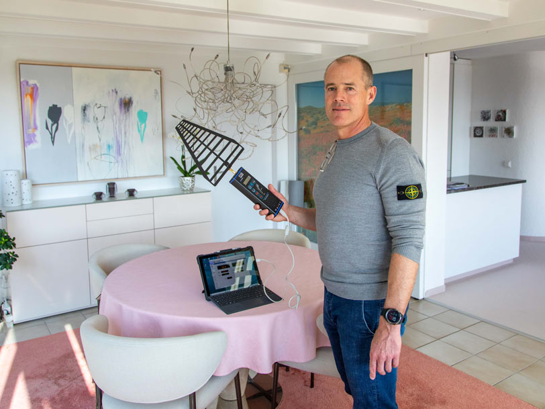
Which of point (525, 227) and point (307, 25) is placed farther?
point (525, 227)

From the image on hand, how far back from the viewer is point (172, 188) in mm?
5281

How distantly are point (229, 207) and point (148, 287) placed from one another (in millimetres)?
3245

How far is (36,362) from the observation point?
11.1 feet

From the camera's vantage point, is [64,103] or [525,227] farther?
[525,227]

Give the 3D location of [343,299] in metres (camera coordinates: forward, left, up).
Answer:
(1.73, -0.26, -0.34)

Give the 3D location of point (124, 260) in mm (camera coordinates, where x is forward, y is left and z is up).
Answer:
(3431, 1064, -401)

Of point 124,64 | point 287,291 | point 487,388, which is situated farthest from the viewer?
point 124,64

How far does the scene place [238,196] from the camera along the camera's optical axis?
5.85 metres

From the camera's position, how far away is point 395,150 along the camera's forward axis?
5.27 feet

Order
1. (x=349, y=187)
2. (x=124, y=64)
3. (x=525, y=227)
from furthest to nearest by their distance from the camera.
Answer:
1. (x=525, y=227)
2. (x=124, y=64)
3. (x=349, y=187)

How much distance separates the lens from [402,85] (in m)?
4.38

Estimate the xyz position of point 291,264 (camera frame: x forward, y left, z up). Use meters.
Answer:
(2.96, -0.12, -0.37)

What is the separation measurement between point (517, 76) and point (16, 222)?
251 inches

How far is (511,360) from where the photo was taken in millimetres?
3361

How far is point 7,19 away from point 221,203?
286 centimetres

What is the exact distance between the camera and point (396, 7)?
11.6ft

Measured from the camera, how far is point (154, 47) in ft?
16.0

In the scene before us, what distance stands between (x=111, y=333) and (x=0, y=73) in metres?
3.03

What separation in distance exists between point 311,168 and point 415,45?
6.57 feet

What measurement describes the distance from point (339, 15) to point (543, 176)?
4455 mm

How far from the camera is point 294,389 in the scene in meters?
3.04

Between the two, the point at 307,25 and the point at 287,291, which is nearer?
the point at 287,291
